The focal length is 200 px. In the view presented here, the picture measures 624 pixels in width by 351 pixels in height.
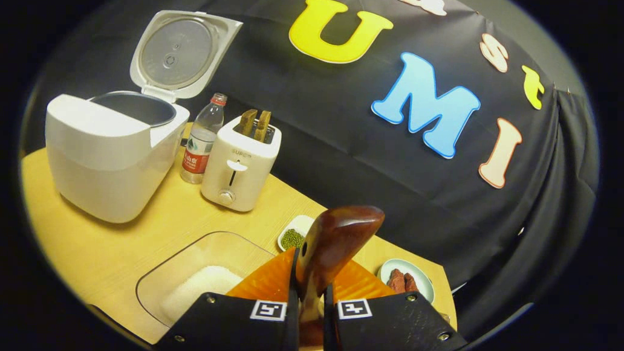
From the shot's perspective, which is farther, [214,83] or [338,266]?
[214,83]

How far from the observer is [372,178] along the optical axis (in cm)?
62.4

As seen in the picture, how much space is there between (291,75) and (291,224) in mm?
515

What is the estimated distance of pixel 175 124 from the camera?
0.257 m

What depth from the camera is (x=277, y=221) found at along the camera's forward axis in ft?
1.370

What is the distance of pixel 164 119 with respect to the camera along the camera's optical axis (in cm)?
26.6

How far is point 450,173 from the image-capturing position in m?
0.569

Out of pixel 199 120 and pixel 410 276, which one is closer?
pixel 199 120

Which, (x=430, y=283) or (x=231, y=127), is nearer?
(x=231, y=127)

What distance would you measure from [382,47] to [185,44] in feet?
1.910

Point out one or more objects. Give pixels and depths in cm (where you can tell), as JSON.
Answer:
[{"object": "clear container", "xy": [202, 276]}, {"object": "wooden spoon", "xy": [332, 243], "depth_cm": 7.2}]

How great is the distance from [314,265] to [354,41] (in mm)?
685

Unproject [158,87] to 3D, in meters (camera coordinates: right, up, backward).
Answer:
(-0.348, 0.220, -0.290)

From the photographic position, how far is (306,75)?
0.555 meters

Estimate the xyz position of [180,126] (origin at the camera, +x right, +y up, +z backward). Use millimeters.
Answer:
(-230, 95, -274)

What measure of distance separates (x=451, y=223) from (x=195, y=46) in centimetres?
99.9

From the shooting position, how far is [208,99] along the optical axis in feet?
1.995

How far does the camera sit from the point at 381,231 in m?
0.662
